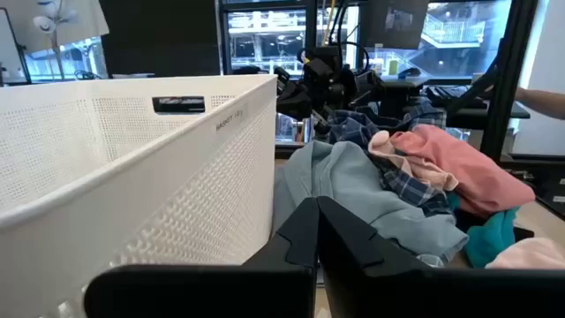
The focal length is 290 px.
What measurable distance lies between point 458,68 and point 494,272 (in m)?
3.67

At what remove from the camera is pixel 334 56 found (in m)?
0.57

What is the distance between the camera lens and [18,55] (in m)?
3.23

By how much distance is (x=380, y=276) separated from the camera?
0.153 ft

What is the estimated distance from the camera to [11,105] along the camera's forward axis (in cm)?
31.8

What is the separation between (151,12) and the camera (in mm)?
3294

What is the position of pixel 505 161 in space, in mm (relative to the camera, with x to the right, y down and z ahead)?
(524, -2, 672)

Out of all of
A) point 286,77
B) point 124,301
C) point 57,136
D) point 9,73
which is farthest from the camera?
point 9,73

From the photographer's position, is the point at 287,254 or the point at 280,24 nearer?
the point at 287,254

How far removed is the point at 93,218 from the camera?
6.5 centimetres

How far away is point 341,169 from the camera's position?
38.5 cm

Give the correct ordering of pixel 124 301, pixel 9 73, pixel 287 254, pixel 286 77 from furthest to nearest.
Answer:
1. pixel 9 73
2. pixel 286 77
3. pixel 287 254
4. pixel 124 301

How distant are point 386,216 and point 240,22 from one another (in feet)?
11.40

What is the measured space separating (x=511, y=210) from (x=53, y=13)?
172.56 inches

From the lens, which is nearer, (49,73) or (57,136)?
(57,136)

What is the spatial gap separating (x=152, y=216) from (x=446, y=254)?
346 millimetres

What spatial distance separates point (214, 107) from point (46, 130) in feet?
0.67

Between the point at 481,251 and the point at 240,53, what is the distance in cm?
344.1

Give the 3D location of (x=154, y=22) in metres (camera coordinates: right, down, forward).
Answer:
(-1.524, -1.633, 3.319)

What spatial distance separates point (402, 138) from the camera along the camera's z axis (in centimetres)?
42.3

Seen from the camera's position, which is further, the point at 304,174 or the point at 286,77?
the point at 286,77

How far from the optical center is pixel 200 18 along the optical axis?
329.8cm

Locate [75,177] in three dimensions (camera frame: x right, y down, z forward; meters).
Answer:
(-0.281, 0.020, 0.379)
